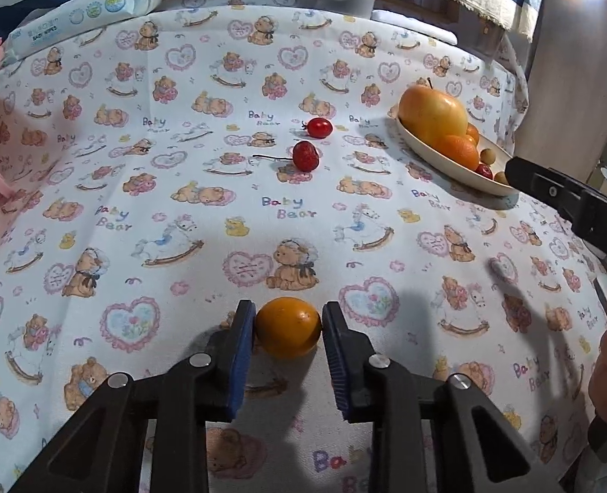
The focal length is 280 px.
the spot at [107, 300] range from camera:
125mm
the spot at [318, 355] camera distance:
126mm
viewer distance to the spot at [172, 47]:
224mm
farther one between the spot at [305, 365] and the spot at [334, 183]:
the spot at [334, 183]
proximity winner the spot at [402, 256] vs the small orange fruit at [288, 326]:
the small orange fruit at [288, 326]
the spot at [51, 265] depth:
130mm
